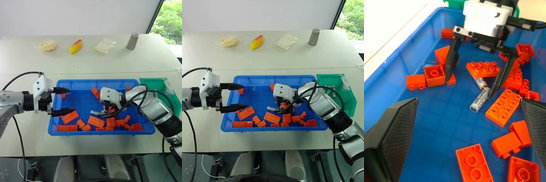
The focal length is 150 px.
In this image, the depth of the spot at pixel (403, 86) is roughly 23.6 cm.
When the battery at (480, 98) and the spot at pixel (447, 155) are compared by distance to the camera, the closer is the spot at pixel (447, 155).
The straight-line distance between the spot at pixel (454, 79) and the battery at (480, 98) is 5.3 cm.
The offset in depth of the spot at pixel (458, 11) relative to the spot at pixel (472, 101) is 8.7 cm.
Of the spot at pixel (465, 66) and the spot at pixel (526, 26), the lower depth value goes to the spot at pixel (526, 26).
Seen from the camera, the spot at pixel (454, 79) lies at a depth of 24.1 cm.
Taking depth into account, the spot at pixel (458, 11) and the spot at pixel (465, 66) are 12.8 cm apart.
